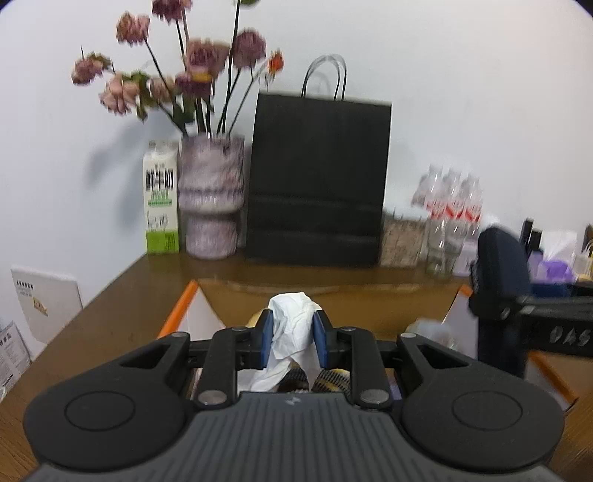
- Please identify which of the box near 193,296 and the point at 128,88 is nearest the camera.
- The box near 193,296 is closest.
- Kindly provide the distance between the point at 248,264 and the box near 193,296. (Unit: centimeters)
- That's roughly 26.5 centimeters.
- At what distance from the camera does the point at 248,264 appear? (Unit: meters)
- About 0.525 meters from the camera.
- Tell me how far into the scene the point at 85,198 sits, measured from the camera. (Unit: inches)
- 23.3 inches, roughly.
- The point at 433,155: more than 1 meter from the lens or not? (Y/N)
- N
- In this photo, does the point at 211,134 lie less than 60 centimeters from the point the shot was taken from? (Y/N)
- Y
